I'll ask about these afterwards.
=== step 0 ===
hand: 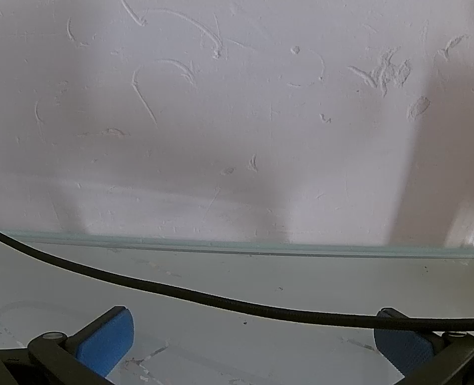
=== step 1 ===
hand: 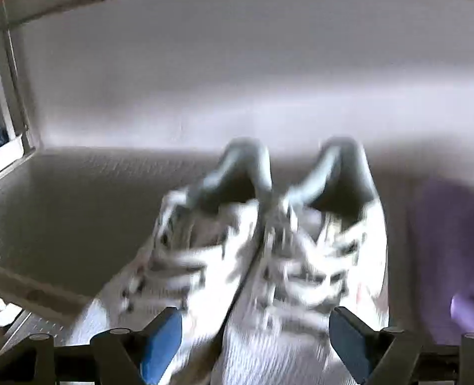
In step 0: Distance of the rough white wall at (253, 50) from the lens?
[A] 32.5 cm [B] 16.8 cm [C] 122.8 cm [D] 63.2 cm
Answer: A
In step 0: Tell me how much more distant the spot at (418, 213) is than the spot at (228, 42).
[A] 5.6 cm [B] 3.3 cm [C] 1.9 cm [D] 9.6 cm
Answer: D
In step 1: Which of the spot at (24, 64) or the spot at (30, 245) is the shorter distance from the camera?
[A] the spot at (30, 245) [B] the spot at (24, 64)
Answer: A
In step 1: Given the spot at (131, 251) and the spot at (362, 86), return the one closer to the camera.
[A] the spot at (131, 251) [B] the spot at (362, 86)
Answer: A
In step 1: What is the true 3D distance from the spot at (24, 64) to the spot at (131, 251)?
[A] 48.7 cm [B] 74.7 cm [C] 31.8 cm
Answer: A
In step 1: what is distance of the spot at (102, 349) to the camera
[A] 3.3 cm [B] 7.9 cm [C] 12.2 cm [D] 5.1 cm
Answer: B
